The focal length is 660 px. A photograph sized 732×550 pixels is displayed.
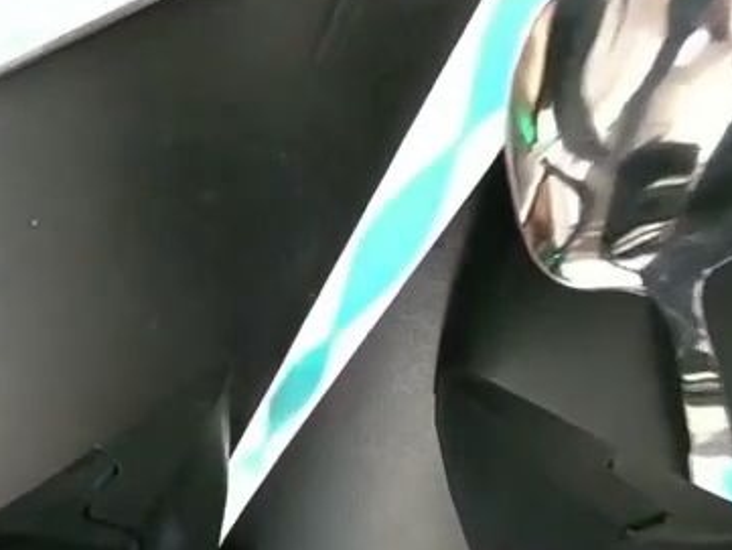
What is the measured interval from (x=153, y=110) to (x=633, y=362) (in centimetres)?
8.1

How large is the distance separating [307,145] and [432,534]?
0.243ft

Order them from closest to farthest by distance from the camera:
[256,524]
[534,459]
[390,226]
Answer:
[534,459]
[390,226]
[256,524]

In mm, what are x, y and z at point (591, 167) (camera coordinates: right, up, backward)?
(28, 14, -88)

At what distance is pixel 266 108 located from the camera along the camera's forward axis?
0.092 meters

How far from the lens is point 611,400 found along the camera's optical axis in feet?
0.357

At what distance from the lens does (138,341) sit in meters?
0.107

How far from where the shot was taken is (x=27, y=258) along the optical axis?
3.99 inches

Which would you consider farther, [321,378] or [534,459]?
[321,378]

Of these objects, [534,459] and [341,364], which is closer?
[534,459]

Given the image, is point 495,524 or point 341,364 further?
point 341,364

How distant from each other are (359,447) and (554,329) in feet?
0.124

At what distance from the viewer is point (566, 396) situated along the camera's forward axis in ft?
0.357

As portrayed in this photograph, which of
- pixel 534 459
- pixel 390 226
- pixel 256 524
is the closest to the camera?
pixel 534 459

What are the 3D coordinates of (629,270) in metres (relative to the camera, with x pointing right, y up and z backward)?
(0.035, 0.001, -0.094)

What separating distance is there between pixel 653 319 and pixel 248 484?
7.2 centimetres

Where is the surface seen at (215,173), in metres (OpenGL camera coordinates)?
(-0.022, 0.015, -0.095)

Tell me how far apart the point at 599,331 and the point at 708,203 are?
0.96 inches

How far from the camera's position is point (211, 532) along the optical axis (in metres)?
0.087

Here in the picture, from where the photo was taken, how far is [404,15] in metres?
0.087

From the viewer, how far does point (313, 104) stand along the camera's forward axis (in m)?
0.091

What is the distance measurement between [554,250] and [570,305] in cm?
1.2

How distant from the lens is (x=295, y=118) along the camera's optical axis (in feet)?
0.302
